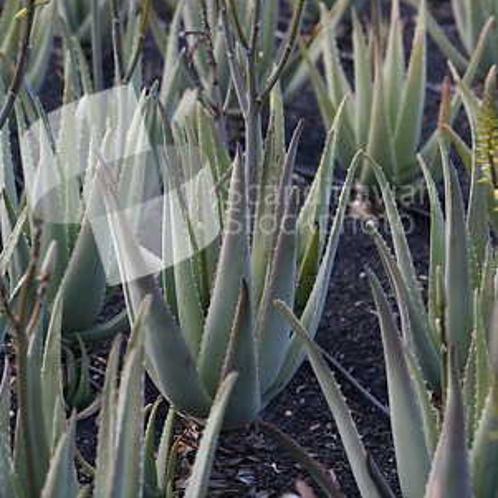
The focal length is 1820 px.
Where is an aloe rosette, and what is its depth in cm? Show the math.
Location: (234, 280)
Opposite edges: (187, 412), (280, 114)
Size in the image = √((280 - 187)² + (412 - 114)²) = 312 px
True size ≈ 58.5 cm
Distance from the camera = focal length · true size / size in the image = 1820 · 58.5 / 312 = 341.2 cm
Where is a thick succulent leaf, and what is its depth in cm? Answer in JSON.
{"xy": [121, 477], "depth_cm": 271.7}
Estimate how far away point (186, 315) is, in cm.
344.6
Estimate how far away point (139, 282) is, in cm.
325.1
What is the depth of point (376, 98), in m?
4.507
